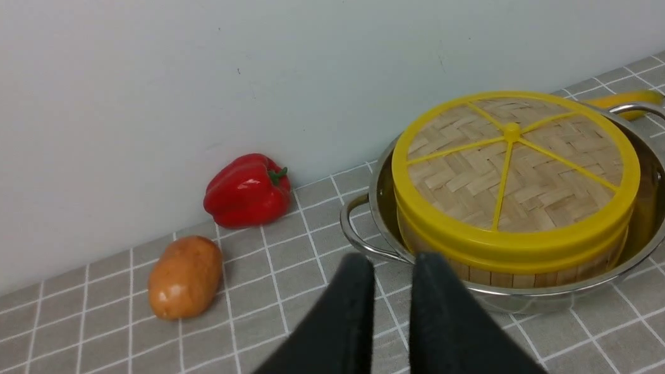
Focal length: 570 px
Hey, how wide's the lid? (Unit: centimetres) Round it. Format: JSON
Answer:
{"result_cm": 21}
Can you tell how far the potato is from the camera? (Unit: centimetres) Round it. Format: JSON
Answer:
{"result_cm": 53}
